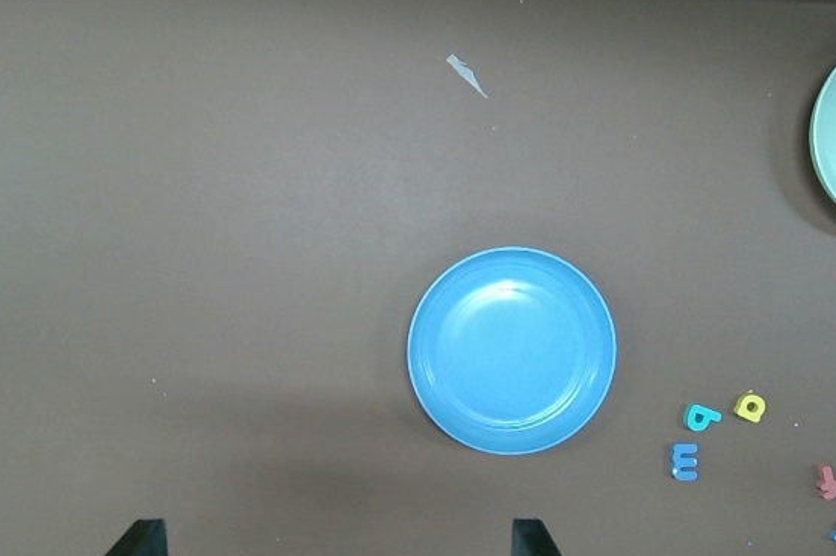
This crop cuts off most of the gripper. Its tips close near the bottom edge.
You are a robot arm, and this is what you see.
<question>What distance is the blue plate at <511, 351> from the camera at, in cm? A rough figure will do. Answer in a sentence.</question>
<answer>The camera is separated from the blue plate at <511, 351> by 56 cm.</answer>
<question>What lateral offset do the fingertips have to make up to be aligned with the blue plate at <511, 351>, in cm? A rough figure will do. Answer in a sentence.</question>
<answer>Centering the tool tip on the blue plate at <511, 351> calls for a sideways translation of 14 cm to the right.</answer>
